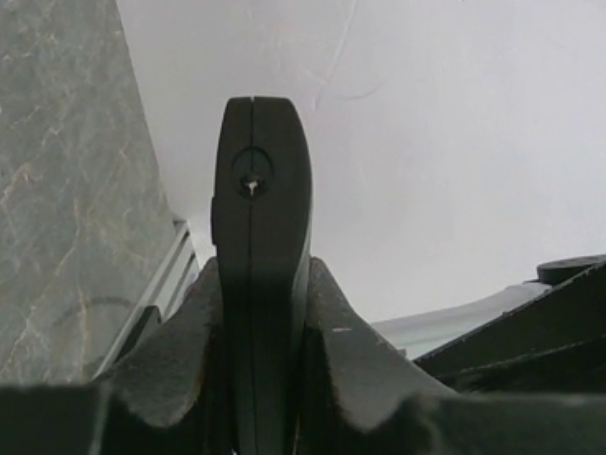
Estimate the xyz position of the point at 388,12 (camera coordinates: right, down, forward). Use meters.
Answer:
(0.094, -0.239, 0.705)

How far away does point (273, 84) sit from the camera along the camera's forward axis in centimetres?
72.8

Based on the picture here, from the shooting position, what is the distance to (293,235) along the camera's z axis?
0.292 feet

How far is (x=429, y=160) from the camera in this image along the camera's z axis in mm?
768

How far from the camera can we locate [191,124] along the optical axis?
0.74 metres

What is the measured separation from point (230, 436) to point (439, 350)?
0.10 metres

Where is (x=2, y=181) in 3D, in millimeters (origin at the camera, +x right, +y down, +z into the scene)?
(-180, -27, 376)

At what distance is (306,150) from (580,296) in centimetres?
12.7

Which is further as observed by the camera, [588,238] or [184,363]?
[588,238]

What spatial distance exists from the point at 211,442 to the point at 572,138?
765 millimetres

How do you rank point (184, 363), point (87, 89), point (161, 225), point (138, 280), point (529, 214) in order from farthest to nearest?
1. point (529, 214)
2. point (161, 225)
3. point (138, 280)
4. point (87, 89)
5. point (184, 363)

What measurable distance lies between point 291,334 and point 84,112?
0.48 meters

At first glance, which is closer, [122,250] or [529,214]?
[122,250]

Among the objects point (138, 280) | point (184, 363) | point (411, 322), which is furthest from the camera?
point (138, 280)

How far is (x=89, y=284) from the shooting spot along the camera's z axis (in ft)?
1.57

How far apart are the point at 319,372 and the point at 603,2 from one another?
2.462 ft

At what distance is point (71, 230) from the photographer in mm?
464

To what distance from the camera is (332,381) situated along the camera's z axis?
8.1cm

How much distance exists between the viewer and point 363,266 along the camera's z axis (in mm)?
817

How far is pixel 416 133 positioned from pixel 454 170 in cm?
6.5

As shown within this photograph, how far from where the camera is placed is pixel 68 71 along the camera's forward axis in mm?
504

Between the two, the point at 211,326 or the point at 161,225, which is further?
the point at 161,225

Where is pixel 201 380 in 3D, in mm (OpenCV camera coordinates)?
(-13, 19, 82)
